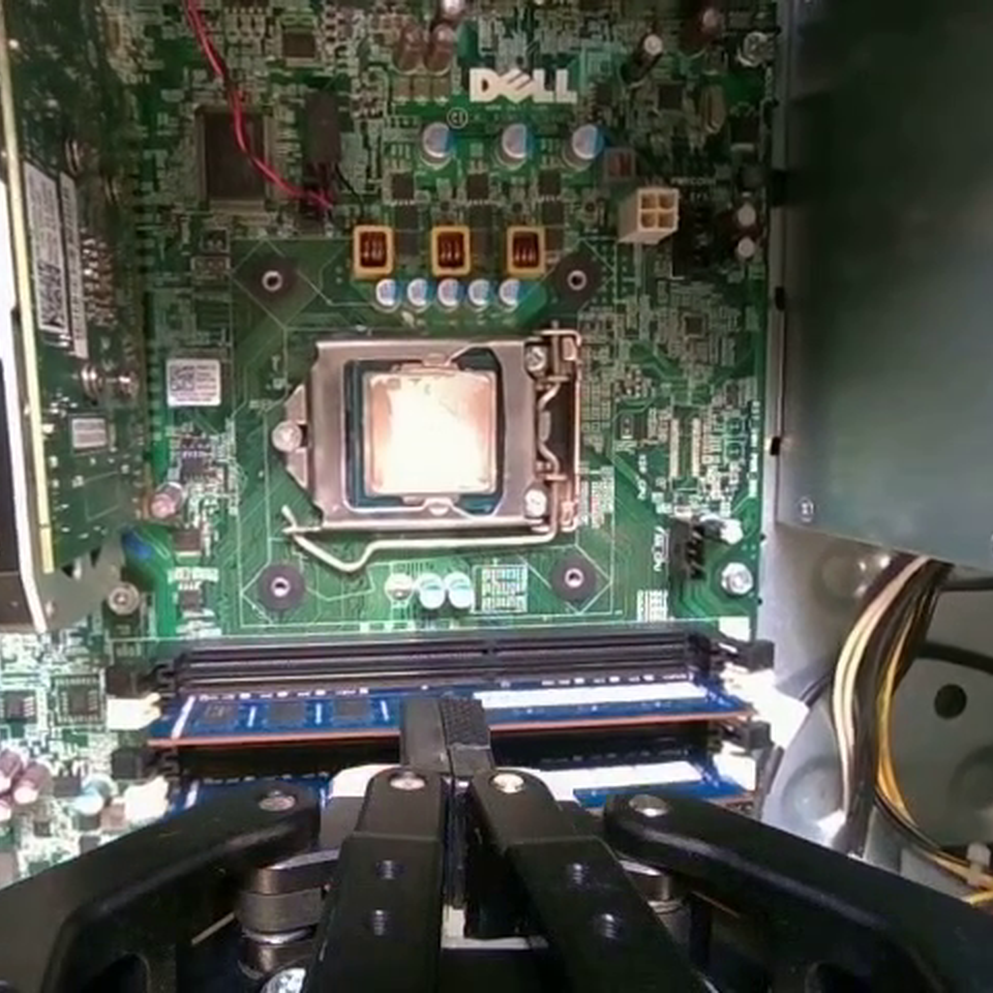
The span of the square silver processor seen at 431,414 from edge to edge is 3.2 centimetres.
